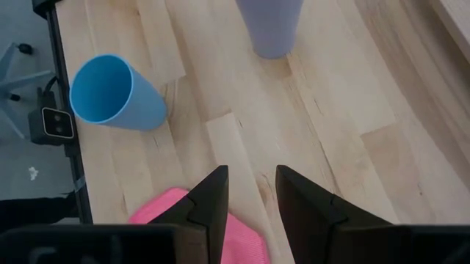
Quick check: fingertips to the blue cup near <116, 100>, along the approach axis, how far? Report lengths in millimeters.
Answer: Approx. 220 mm
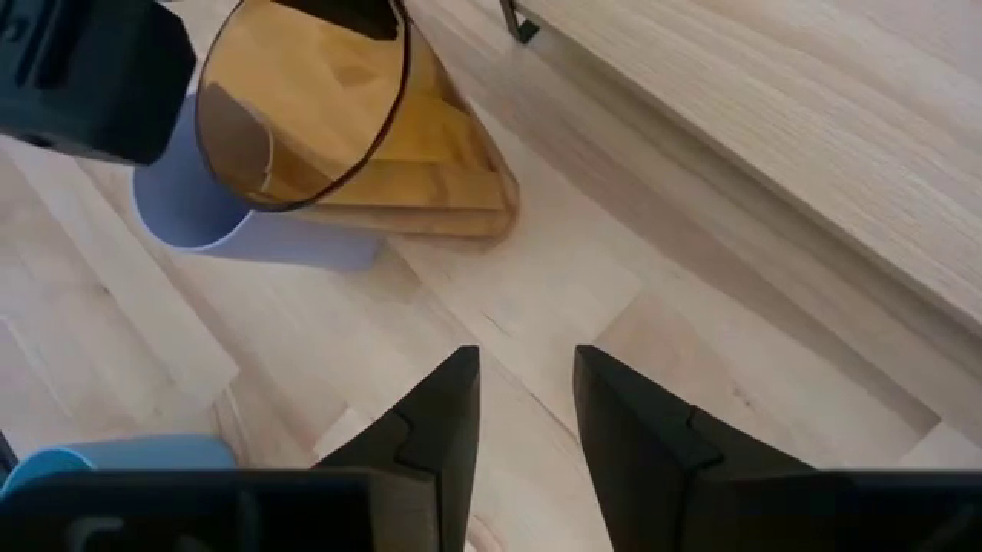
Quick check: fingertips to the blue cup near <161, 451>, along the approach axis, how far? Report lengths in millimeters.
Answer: Approx. 144 mm
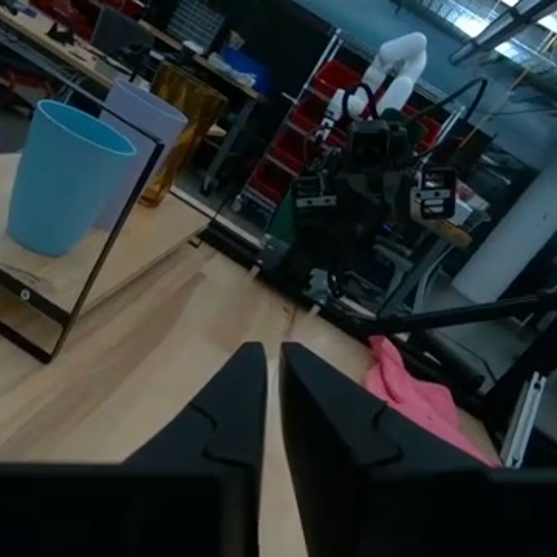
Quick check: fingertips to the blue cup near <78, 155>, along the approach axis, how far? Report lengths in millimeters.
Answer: Approx. 263 mm
